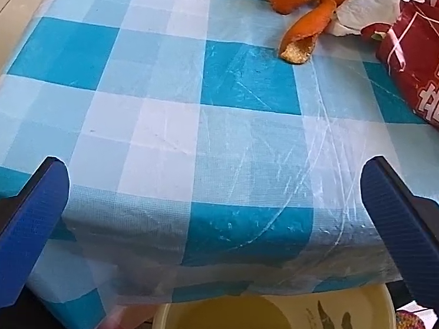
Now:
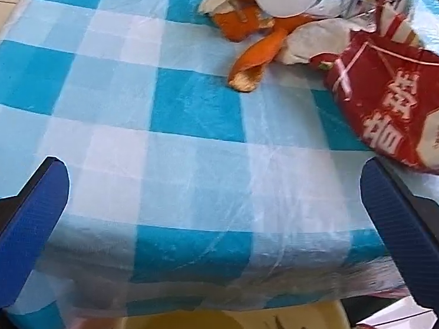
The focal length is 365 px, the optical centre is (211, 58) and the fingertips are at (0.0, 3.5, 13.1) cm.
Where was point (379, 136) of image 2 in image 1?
[435, 108]
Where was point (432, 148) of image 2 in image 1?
out of view
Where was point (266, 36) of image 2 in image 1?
[315, 8]
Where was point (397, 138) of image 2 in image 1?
out of view
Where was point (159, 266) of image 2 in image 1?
[213, 246]
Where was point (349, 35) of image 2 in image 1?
[399, 6]
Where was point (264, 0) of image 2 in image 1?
out of view
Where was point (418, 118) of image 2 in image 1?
out of view
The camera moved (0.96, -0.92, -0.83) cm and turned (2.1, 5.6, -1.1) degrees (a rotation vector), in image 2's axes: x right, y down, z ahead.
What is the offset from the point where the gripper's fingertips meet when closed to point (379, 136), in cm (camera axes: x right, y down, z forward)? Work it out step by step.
Same point in image 1: (435, 108)
Lens distortion: large, but it has little effect on this depth
Corrected for the turn = (435, 108) rotated by (-2.1, -5.6, 1.1) degrees = (389, 122)
Shift in y = 122 − 136 = -14 px
Pixels from centre = 122 − 58 = 64 px
Depth = (focal length × move down − pixels from centre × move ahead) / shift = (365 × (-0.92) − 64 × (-0.83)) / (-14) = (-335.8 − (-53.12)) / (-14) = -282.68 / (-14) = 20.2 cm
Right of the camera ≈ 10.3 cm
Down from the camera ≈ 4.7 cm
From the fingertips = (right, down, depth) − fingertips = (10.3, 4.7, 20.2) − (0.0, 3.5, 13.1) = (10.3, 1.2, 7.1) cm
Is that point where the fingertips would close? no
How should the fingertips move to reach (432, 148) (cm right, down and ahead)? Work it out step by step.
Same point in image 1: out of view, so can't triangulate
Depth by eye ≈ 18.0 cm
Right of the camera ≈ 12.9 cm
Down from the camera ≈ 5.2 cm
From the fingertips = (right, down, depth) − fingertips = (12.9, 5.2, 18.0) − (0.0, 3.5, 13.1) = (12.9, 1.7, 4.9) cm
Is that point where the fingertips would close? no
